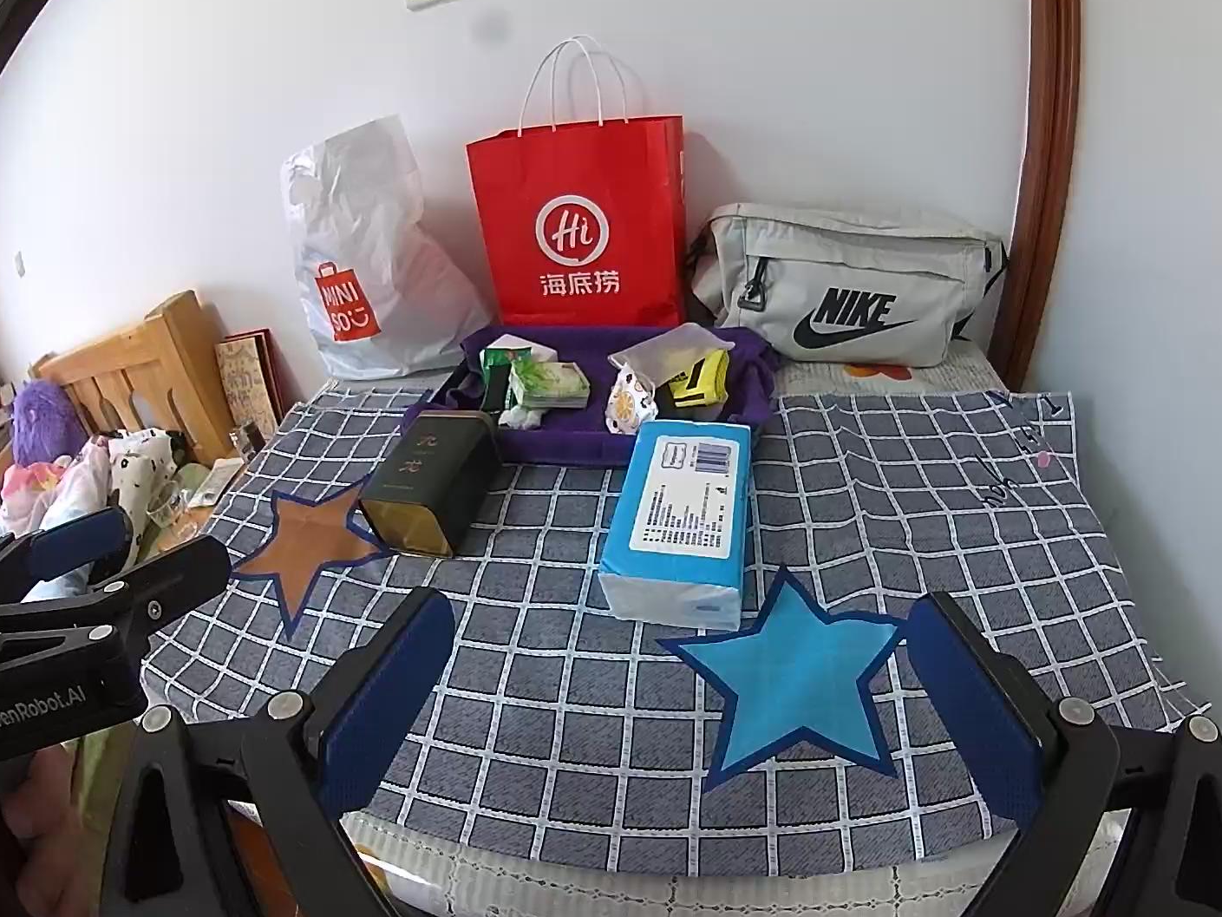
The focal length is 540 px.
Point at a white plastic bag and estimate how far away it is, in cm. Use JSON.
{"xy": [388, 304], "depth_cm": 52.9}
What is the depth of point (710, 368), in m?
0.488
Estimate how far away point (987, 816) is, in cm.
22.0
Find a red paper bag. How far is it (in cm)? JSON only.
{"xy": [581, 207], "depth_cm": 54.0}
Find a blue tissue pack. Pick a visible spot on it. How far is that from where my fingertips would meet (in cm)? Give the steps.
Where the fingertips would meet: pixel (686, 586), depth: about 12.9 cm
Blue tissue pack: pixel (672, 555), depth: about 32.9 cm
Ahead = object depth - fingertip depth = 32.9 - 12.9 = 20.0 cm
Right of the fingertips: about -0.7 cm
Down from the fingertips: about 3.6 cm
Total distance = sqrt(ahead^2 + right^2 + down^2) = sqrt(20.0^2 + (-0.7)^2 + 3.6^2) = 20.3 cm
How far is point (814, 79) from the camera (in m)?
0.538
